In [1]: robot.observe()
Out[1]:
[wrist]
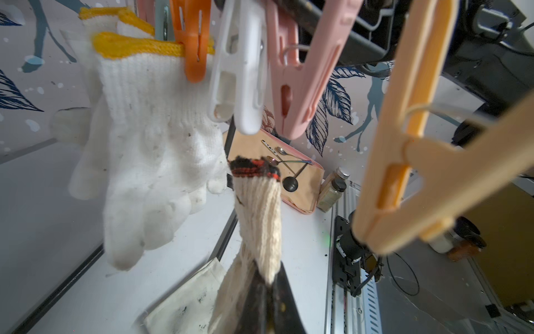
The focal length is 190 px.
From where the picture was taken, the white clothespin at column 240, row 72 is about 69 millimeters away.
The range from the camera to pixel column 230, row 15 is 70 millimeters.
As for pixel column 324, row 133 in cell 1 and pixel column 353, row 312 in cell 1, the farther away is pixel column 324, row 133 in cell 1.
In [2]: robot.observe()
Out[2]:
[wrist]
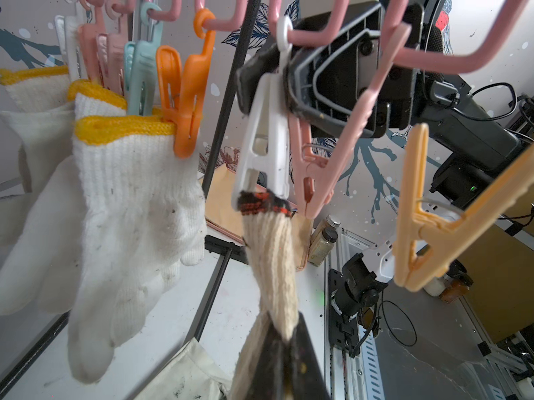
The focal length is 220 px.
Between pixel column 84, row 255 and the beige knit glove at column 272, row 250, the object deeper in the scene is pixel column 84, row 255.
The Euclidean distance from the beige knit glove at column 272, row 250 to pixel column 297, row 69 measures 61 millimeters.
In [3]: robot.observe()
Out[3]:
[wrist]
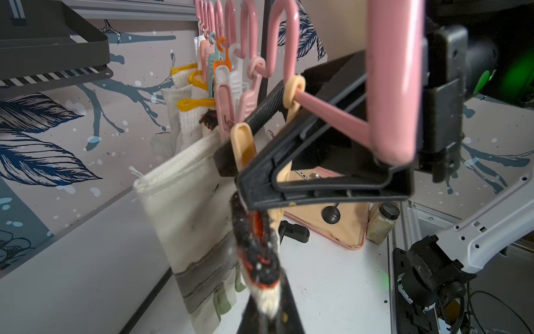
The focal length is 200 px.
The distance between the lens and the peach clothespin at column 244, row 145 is 110 millimeters.
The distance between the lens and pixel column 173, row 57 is 646 millimeters.
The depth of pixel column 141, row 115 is 613 millimeters.
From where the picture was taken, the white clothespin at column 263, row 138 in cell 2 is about 96 millimeters away.
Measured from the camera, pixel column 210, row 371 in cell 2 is 352 millimeters away.
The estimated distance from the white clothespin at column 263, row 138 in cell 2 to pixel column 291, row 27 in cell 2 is 41 millimeters.
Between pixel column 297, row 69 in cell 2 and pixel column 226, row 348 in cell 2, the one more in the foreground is pixel column 297, row 69 in cell 2.
